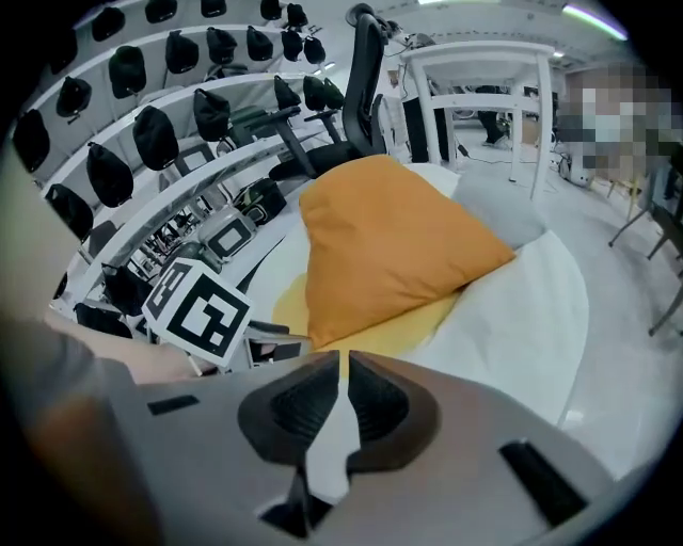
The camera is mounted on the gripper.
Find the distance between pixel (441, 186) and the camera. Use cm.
41.5cm

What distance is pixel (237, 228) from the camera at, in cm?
83.8cm

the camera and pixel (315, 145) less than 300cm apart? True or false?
True

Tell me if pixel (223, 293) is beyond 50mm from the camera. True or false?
True

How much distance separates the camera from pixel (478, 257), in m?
0.229m

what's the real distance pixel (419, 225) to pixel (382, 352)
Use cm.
22.2cm

